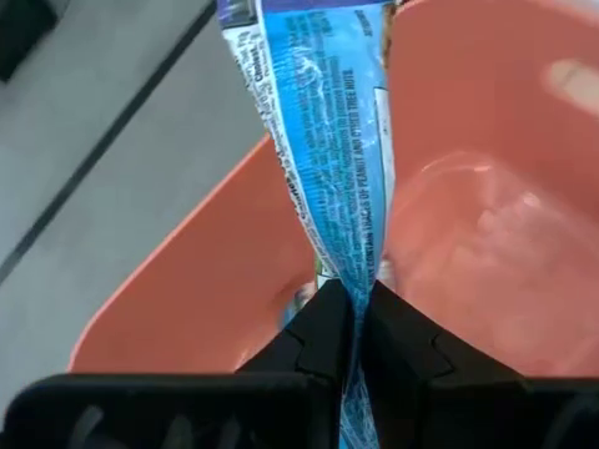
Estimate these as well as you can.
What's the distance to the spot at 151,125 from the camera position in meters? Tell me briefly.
1.55 m, roughly.
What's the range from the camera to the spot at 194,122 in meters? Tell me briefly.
Depth: 1.47 m.
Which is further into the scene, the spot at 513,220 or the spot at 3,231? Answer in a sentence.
It's the spot at 3,231.
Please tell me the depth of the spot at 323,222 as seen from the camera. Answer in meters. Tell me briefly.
0.09 m from the camera.
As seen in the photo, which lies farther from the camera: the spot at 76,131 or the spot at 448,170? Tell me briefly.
Looks like the spot at 76,131.
